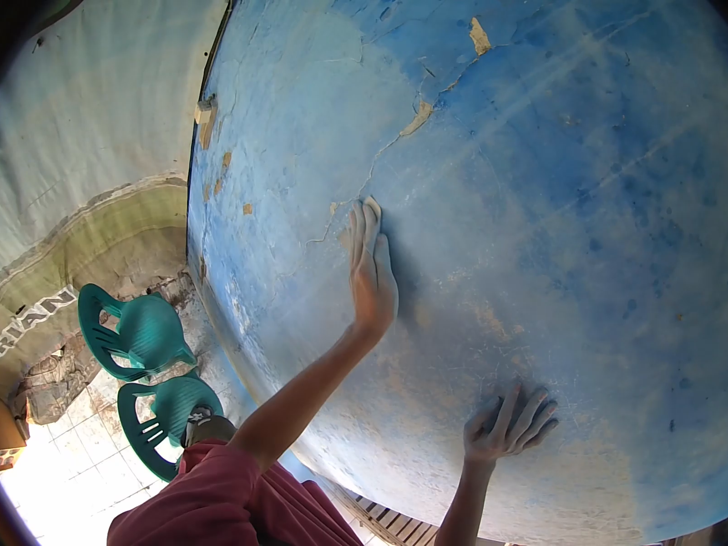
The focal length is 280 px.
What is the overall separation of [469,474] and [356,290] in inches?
13.44

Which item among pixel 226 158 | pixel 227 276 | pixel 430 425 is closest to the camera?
pixel 430 425

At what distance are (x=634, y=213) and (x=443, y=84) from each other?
0.761ft

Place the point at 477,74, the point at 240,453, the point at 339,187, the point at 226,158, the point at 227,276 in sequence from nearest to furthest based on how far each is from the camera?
the point at 477,74 → the point at 240,453 → the point at 339,187 → the point at 226,158 → the point at 227,276

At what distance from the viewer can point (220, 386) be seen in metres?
1.70

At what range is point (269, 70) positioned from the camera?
0.44m

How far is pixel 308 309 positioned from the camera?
0.61 m

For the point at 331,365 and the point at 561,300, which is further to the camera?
the point at 331,365

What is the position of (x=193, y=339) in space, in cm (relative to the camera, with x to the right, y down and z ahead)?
(-127.4, 47.5, 175.4)

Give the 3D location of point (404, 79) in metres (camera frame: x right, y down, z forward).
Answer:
(0.043, -0.230, 0.271)

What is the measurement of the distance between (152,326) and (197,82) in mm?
1102

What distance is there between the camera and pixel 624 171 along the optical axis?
0.15 meters

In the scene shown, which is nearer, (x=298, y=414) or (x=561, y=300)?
(x=561, y=300)

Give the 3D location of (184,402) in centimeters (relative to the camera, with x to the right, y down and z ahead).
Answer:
(-89.7, 62.1, 106.3)

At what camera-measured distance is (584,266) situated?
206 millimetres

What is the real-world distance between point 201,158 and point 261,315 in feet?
2.10

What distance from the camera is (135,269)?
1.49 metres

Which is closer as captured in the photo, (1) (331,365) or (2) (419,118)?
(2) (419,118)

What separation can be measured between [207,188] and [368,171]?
81.1cm

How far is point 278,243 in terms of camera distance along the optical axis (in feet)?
2.00

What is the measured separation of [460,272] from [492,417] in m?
0.21

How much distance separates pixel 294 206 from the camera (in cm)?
51.6

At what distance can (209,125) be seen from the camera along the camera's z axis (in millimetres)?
699
